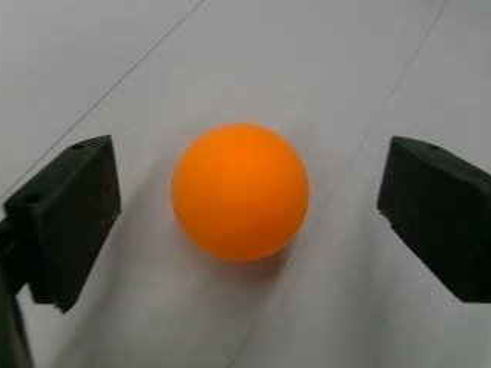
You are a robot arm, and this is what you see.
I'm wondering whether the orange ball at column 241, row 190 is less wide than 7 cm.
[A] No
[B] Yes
B
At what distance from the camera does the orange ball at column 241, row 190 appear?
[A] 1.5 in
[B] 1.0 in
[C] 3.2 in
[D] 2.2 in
C
